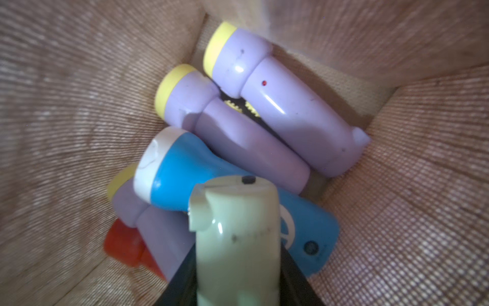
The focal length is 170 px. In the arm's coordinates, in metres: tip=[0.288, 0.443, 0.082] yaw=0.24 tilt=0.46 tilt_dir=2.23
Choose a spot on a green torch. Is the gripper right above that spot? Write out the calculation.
Green torch: at (235, 225)
Spot straight below the gripper: (238, 250)
Offset right in the image ≈ 0.004 m
Offset up in the image ≈ 0.026 m
Image right, in the arm's axes = (cos(yaw), sin(yaw)) = (cos(0.24), sin(0.24)) = (0.971, 0.238)
Image up, in the arm's axes = (-sin(yaw), cos(yaw)) = (-0.238, 0.971)
Move = offset right · image right + offset up · image up = 0.004 · (0.971, 0.238) + 0.026 · (-0.238, 0.971) = (-0.002, 0.026) m
Goal = tip + move = (0.288, 0.443) + (-0.002, 0.026) = (0.286, 0.469) m
Length of the move = √((-0.002)² + 0.026²) = 0.026 m
Lined up (within 0.02 m)? 0.026 ≥ 0.02, so no
